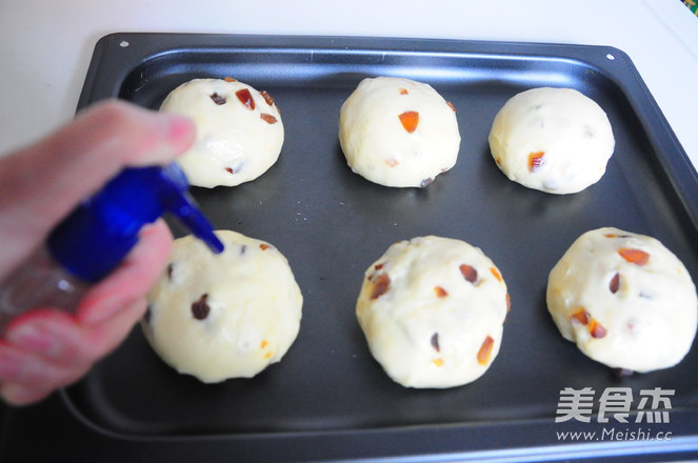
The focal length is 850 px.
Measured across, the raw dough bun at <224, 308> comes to 74mm.
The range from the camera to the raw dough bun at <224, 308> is 392mm.
